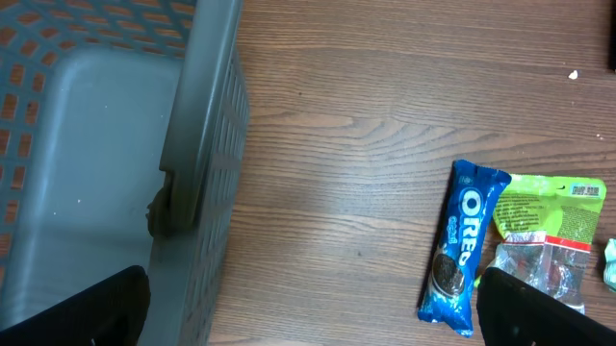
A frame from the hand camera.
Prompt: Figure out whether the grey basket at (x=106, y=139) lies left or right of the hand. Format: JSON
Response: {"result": "left"}

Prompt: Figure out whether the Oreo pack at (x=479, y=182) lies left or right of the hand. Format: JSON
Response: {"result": "right"}

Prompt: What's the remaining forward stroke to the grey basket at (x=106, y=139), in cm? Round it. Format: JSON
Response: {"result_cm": 29}

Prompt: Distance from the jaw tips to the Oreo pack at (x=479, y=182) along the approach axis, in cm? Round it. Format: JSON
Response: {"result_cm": 25}

